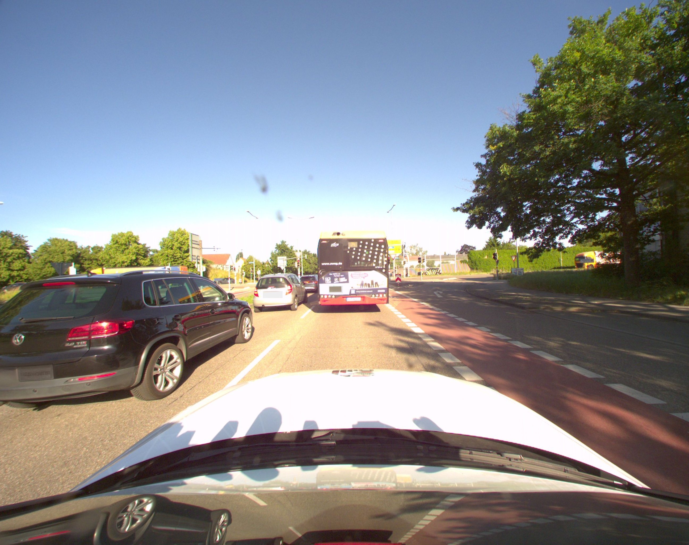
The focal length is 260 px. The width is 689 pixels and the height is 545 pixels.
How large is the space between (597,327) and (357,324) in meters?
6.29

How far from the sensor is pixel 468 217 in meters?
14.5

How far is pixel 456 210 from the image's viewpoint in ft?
47.5

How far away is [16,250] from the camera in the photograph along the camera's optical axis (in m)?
58.0

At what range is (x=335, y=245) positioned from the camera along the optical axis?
9.14 metres

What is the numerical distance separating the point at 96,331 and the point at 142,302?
1.83 feet

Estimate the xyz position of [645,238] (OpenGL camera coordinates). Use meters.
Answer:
(17.79, 1.92, -15.48)

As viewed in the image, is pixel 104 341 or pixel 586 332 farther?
pixel 586 332

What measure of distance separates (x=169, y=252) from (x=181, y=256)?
256 centimetres

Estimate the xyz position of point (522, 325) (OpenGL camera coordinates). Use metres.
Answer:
(4.83, -1.48, -7.18)

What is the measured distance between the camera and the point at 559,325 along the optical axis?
718cm

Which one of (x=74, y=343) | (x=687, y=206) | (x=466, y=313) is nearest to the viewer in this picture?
(x=74, y=343)

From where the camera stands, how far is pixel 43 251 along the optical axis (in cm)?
5301

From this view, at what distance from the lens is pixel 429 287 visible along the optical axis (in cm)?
2267

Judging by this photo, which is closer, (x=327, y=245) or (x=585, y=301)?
(x=327, y=245)

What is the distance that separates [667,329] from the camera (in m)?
6.16

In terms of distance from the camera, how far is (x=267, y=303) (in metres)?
10.5

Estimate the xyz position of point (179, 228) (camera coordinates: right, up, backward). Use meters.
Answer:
(-38.08, 9.38, -57.86)

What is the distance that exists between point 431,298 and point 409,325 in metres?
7.31

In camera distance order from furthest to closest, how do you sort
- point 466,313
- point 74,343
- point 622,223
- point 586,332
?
point 622,223
point 466,313
point 586,332
point 74,343

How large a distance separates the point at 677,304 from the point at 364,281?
33.8 ft

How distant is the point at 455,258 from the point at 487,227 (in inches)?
2143

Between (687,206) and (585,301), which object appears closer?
(585,301)
